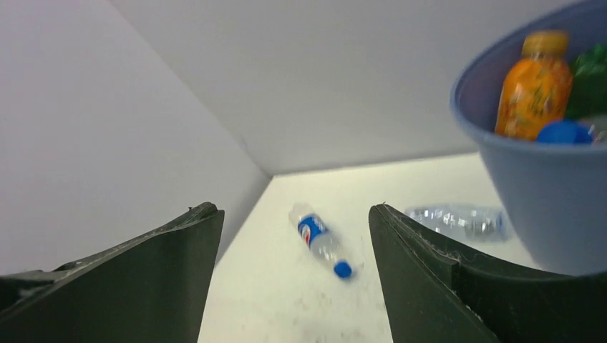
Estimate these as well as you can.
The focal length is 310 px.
Between the spot at column 107, row 329 and the spot at column 331, row 300, the more distant from the lens is the spot at column 331, row 300.
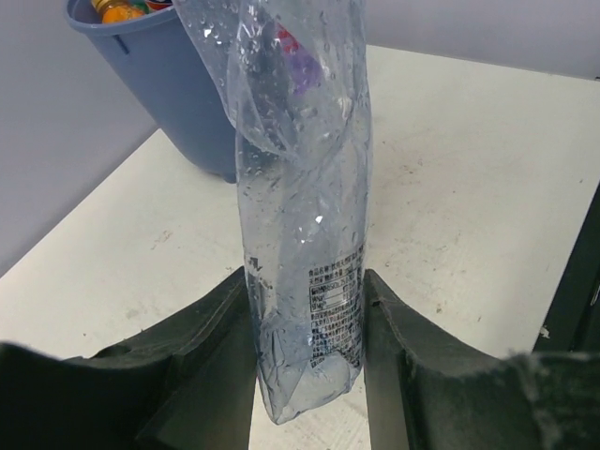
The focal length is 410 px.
Between the spot at column 79, row 268 and the spot at column 435, row 254, the more distant from the lens is the spot at column 79, row 268.
